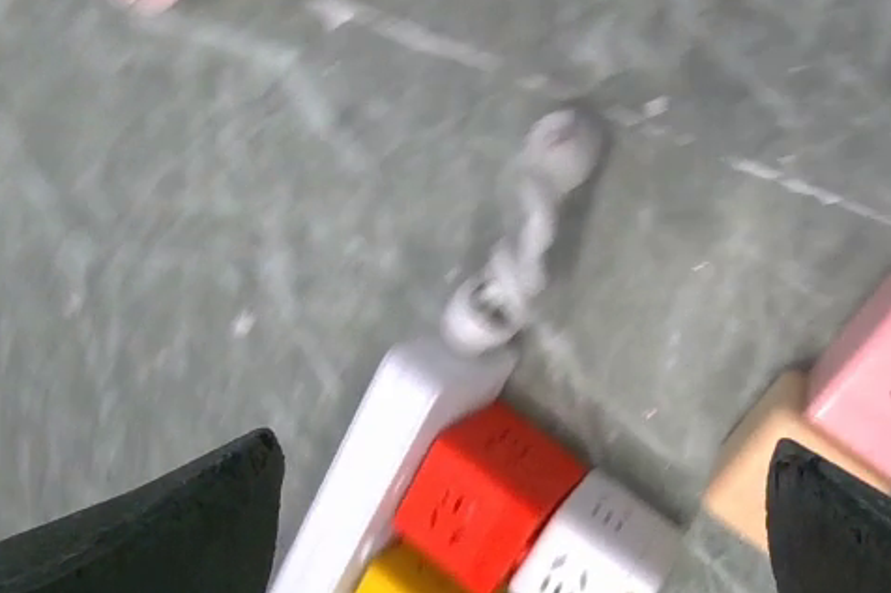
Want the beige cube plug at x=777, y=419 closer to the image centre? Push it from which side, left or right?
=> Right.
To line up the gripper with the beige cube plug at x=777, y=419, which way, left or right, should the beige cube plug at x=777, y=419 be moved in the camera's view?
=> Left.
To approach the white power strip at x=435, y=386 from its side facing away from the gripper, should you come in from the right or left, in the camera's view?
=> Left.
